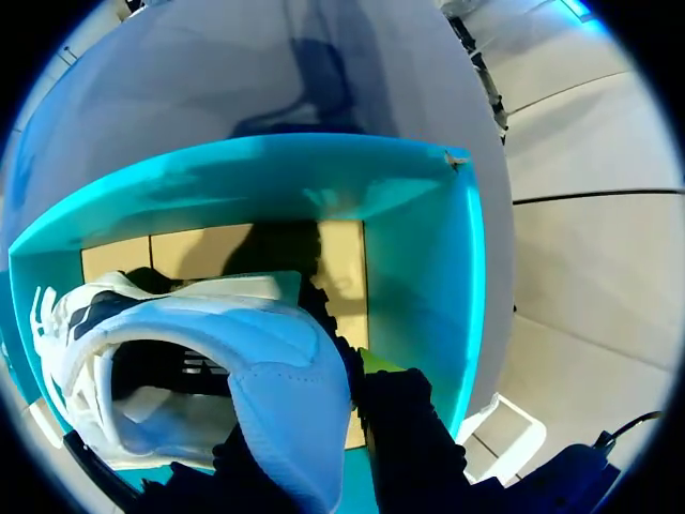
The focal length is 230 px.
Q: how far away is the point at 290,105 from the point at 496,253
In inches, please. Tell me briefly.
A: Roughly 11.8 in.
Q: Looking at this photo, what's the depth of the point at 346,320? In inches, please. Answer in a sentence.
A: The camera is 8.2 in from the point at 346,320.
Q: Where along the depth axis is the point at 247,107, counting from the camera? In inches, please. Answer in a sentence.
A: The camera is 7.0 in from the point at 247,107.
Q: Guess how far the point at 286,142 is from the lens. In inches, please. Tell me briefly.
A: Roughly 2.4 in from the viewpoint.
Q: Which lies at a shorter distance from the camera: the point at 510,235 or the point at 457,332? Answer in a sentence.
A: The closer one is the point at 457,332.
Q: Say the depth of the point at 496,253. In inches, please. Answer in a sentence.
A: The point at 496,253 sits about 9.7 in away.
